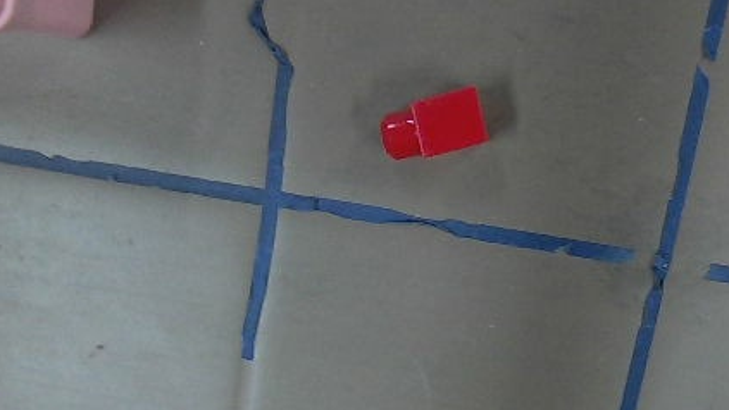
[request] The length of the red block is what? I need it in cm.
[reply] 6 centimeters
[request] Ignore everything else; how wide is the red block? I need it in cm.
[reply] 3 centimeters
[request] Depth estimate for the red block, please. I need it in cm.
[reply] 44 centimeters
